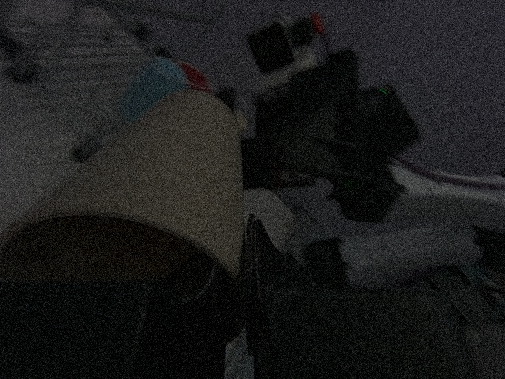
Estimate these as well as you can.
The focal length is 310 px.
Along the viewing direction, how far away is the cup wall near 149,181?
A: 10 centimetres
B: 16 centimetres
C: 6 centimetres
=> A
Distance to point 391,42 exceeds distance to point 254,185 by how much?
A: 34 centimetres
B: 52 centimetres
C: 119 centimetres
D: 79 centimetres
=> A
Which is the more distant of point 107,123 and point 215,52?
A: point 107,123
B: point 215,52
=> B
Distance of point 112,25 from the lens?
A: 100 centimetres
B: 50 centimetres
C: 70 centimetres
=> C
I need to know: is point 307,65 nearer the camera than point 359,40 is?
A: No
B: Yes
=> B
